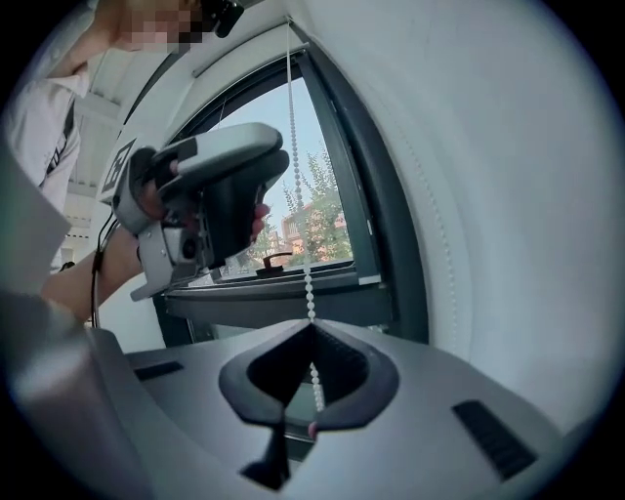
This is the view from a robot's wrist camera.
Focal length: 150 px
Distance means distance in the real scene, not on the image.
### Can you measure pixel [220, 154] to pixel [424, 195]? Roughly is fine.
18 cm

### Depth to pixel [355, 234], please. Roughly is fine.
22 cm

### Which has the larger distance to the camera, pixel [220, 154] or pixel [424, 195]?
pixel [424, 195]

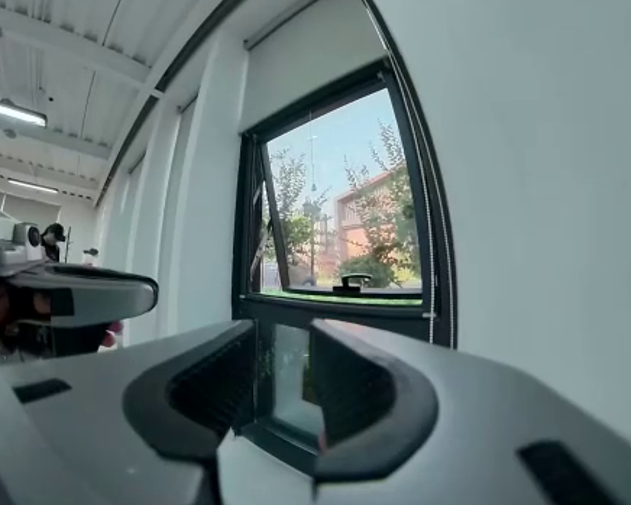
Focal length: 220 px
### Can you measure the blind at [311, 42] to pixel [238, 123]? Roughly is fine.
51 cm

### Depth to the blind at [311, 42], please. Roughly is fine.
68 cm

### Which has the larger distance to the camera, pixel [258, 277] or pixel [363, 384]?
pixel [258, 277]

